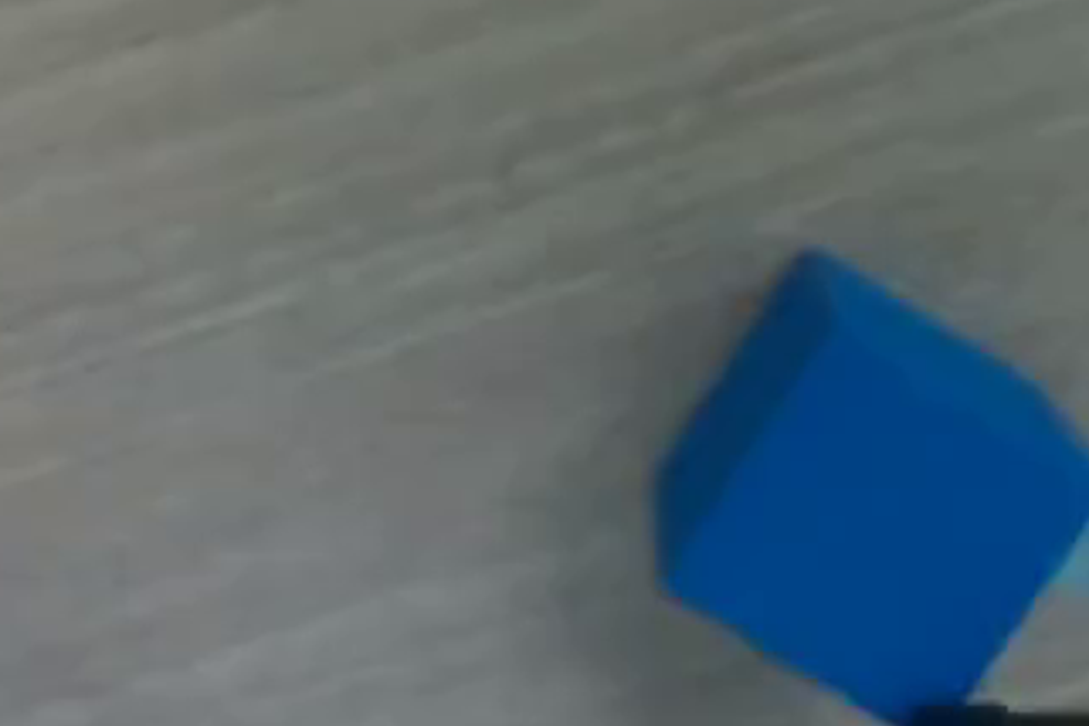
[request] Looking at the blue cube, how wide is it?
[A] 0.02 meters [B] 0.03 meters [C] 0.01 meters [D] 0.06 meters
[reply] B
[request] Can you tell how far the blue cube is from the camera?
[A] 0.29 meters [B] 0.16 meters [C] 0.09 meters [D] 0.54 meters
[reply] B
